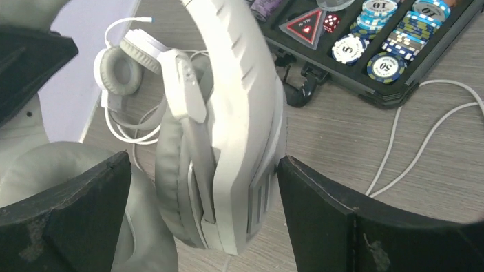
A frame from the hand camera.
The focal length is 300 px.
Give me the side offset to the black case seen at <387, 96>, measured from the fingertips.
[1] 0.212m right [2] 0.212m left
1

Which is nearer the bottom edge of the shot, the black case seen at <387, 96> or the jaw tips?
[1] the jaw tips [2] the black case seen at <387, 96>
1

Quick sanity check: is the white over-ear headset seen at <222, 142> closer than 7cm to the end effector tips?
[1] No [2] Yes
2

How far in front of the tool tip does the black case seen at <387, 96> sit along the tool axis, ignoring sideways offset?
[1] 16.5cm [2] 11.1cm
1

